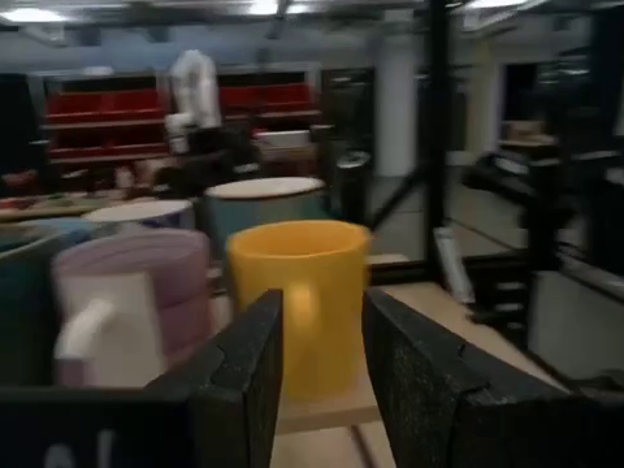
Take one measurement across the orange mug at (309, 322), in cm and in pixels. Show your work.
Actual span ≈ 12.4 cm
Edge pixels: (295, 221), (320, 397)
Span in pixels = √((320 − 295)² + (397 − 221)²) = 178 px
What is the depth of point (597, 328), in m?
1.90
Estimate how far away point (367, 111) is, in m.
5.29
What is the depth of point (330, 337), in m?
0.25
